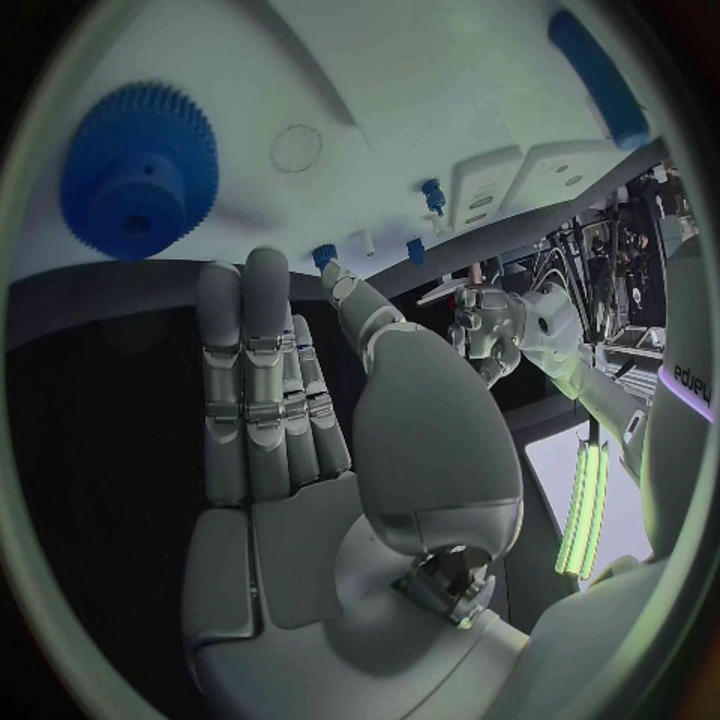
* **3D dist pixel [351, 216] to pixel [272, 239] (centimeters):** 5.9
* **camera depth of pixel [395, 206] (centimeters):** 14.0
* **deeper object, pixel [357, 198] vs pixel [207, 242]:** pixel [357, 198]
